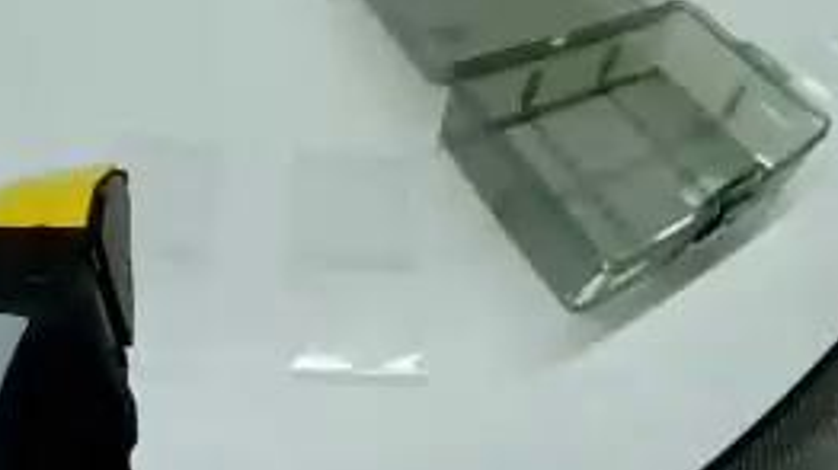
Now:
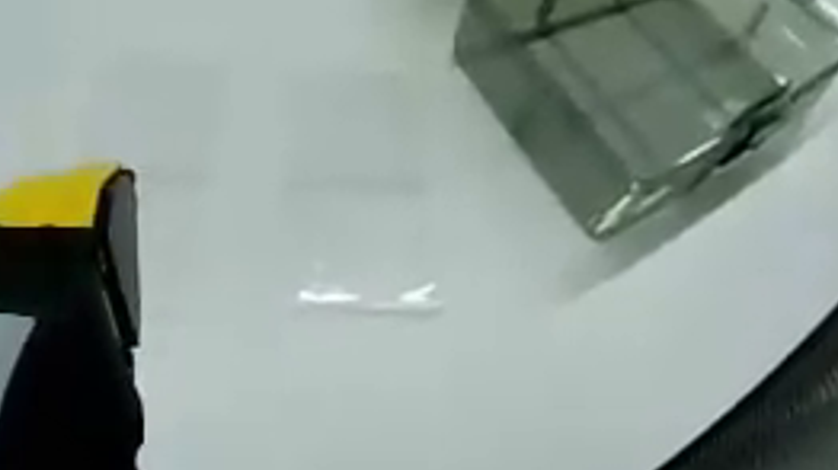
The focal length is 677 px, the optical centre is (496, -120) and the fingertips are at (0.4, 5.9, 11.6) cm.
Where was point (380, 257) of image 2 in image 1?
[368, 327]
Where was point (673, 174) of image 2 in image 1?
[649, 250]
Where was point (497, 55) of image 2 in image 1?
[479, 141]
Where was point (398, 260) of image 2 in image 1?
[386, 330]
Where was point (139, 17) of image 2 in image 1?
[136, 97]
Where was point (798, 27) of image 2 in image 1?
[775, 104]
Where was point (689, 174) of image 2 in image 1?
[665, 249]
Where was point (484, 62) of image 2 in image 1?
[468, 146]
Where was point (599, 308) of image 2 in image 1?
[577, 376]
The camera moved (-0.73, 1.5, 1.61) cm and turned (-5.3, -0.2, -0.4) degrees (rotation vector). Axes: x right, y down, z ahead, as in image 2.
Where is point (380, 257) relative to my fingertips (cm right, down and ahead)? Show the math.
Same point in image 1: (368, 327)
Lens distortion: too large to triangulate
Depth by eye: about 20.2 cm
Right of the camera: about -3.9 cm
Down from the camera: about 12.8 cm
From the fingertips = (right, down, depth) - fingertips = (-3.9, 12.8, 20.2) - (0.4, 5.9, 11.6) = (-4.3, 6.9, 8.6) cm
Would the fingertips close on that exact spot? no
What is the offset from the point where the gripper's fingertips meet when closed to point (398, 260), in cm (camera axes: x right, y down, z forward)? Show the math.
Same point in image 1: (386, 330)
Lens distortion: too large to triangulate
Depth by eye: about 20.3 cm
Right of the camera: about -3.3 cm
Down from the camera: about 13.0 cm
From the fingertips = (right, down, depth) - fingertips = (-3.3, 13.0, 20.3) - (0.4, 5.9, 11.6) = (-3.7, 7.1, 8.7) cm
Would the fingertips close on that exact spot? no
